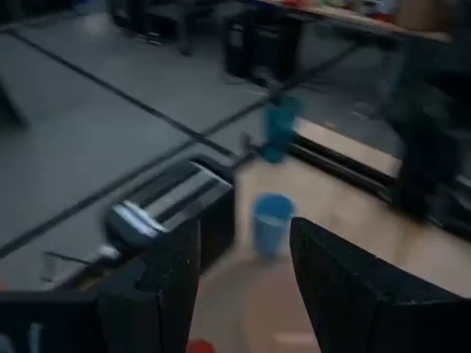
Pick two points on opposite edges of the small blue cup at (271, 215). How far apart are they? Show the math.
Physical size ≈ 11.5 cm
Opposite edges: (260, 252), (278, 194)
Size in the image = √((278 - 260)² + (252 - 194)²) = 61 px
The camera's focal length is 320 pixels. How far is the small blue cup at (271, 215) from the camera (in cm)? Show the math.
Distance = focal length × physical size / size in the image = 320 × 11.5 / 61 = 60.3 cm
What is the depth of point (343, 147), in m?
0.879
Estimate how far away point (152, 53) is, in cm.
378.0
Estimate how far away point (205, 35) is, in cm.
425.9
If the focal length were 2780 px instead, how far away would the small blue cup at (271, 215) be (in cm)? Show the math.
Distance = focal length × physical size / size in the image = 2780 × 11.5 / 61 = 524.1 cm
